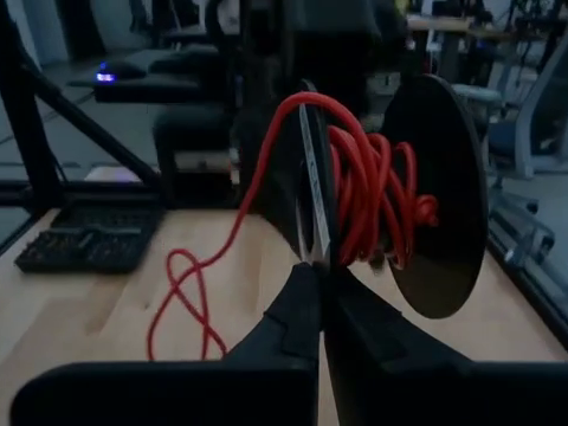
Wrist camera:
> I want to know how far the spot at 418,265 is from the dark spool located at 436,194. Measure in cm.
About 2.1 centimeters.
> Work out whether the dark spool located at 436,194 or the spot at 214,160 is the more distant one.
The spot at 214,160.
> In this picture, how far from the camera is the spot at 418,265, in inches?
About 4.4 inches.
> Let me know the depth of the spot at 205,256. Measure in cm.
About 55.6 centimeters.
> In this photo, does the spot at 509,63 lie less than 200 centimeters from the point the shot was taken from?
No.
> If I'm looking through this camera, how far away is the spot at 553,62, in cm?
About 156.0 centimeters.
